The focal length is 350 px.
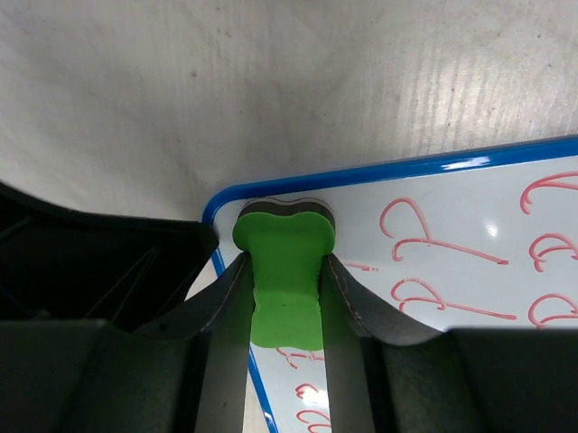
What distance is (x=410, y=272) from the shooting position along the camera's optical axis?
0.16m

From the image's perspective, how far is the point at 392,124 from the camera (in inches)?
5.63

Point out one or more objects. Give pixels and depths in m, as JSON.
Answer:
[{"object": "green bone-shaped eraser", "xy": [282, 271], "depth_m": 0.149}]

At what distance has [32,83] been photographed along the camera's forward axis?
153 millimetres

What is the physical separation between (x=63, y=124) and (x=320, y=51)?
0.12 m

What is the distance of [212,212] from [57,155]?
7.9 centimetres

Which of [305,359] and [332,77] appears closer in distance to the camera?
[332,77]

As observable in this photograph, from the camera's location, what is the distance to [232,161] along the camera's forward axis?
156 millimetres

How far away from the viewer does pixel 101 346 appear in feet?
0.11

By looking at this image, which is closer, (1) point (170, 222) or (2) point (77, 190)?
(1) point (170, 222)

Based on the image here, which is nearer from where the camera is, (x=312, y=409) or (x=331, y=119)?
(x=331, y=119)

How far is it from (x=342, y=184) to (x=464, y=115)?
55 millimetres

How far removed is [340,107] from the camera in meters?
0.14

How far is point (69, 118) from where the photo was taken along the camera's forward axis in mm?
157

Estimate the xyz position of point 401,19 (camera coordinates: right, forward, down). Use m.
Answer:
(0.042, 0.128, -0.075)

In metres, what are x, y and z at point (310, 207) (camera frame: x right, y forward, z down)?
(0.009, 0.145, -0.005)

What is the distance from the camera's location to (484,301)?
16.2cm

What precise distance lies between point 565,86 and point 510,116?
0.02m
